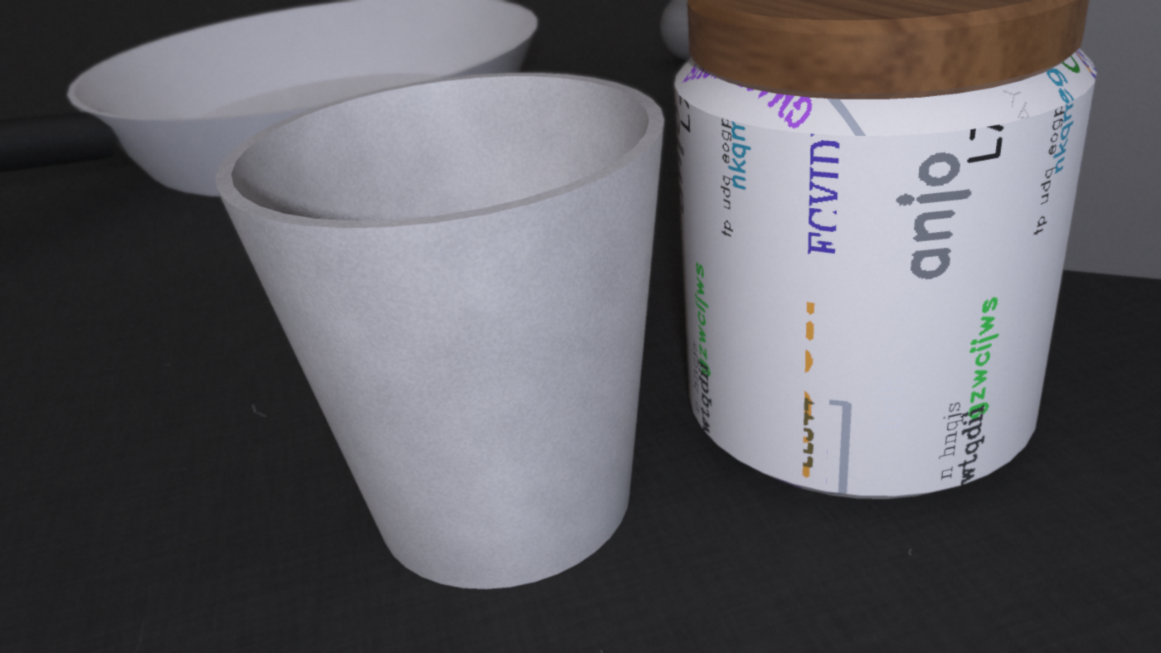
In the real scene, the cup at [467, 310] and the jar at [876, 230] are separated by 3.2 in, point to point.
Of the cup at [467, 310] and the spot at [517, 21], the more distant from the viewpoint is the spot at [517, 21].
The spot at [894, 401] lies at a distance from the pan at [260, 80] of about 19.6 in.
The depth of the jar at [876, 230] is 7.4 in.
